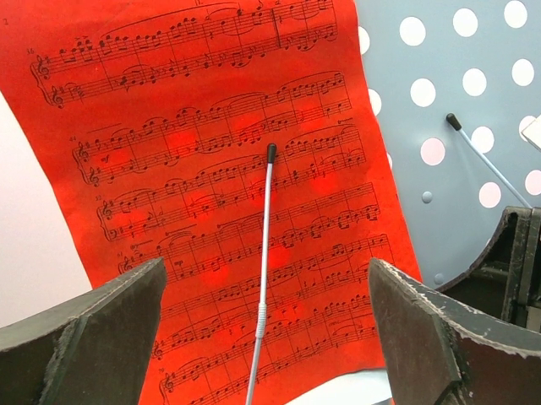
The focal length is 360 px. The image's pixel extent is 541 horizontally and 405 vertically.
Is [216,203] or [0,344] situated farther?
[216,203]

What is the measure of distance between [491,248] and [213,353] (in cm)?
18.0

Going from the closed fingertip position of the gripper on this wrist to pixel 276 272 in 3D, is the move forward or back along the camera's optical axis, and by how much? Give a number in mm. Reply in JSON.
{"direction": "forward", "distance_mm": 94}

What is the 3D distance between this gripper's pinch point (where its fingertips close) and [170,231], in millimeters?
101

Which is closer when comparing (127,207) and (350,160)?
(127,207)

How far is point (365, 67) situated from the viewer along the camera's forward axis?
0.24m

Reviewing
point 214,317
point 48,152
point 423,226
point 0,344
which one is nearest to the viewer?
point 0,344

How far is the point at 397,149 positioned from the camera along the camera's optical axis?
0.829ft

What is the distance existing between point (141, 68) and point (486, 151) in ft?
0.80

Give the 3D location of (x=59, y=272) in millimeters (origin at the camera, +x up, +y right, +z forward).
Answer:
(-44, -133, 233)

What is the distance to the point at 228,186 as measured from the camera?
0.764ft

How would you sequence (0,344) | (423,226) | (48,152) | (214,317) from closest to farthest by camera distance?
(0,344), (48,152), (214,317), (423,226)

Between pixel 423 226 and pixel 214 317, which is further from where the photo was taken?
pixel 423 226

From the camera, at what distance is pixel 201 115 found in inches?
8.84

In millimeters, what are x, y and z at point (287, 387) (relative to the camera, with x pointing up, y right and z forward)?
(-127, 12, 247)

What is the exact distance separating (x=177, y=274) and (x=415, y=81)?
208 mm

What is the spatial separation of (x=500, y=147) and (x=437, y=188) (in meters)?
0.06

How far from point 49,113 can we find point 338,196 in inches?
7.11

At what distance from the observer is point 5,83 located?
202mm

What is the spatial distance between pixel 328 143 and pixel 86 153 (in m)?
0.15

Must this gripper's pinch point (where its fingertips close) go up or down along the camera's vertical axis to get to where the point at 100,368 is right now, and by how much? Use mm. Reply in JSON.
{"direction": "down", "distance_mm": 17}

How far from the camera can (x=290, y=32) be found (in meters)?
0.23

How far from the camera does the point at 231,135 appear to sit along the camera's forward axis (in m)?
0.23

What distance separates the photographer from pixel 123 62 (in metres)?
0.21

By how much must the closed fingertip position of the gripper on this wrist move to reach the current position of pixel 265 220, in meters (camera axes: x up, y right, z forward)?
(0.014, -0.002, 0.075)

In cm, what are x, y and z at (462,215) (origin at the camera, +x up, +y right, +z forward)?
(-1.0, 14.5, 26.7)

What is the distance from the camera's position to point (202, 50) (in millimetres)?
217
